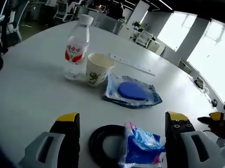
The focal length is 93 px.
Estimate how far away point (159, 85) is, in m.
0.468
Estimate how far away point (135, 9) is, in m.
4.482
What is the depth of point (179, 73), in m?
0.933
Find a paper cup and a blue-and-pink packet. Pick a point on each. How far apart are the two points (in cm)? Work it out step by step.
Paper cup: at (98, 69), depth ≈ 21.8 cm
Blue-and-pink packet: at (140, 147), depth ≈ 12.6 cm
Gap across the image ≈ 17.1 cm
Depth gap = 21.8 - 12.6 = 9.2 cm
Straight-line distance = √(gap across the image² + depth gap²) = √(17.1² + 9.2²) = 19.4 cm
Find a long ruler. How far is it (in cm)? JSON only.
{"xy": [130, 64], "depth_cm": 50.2}
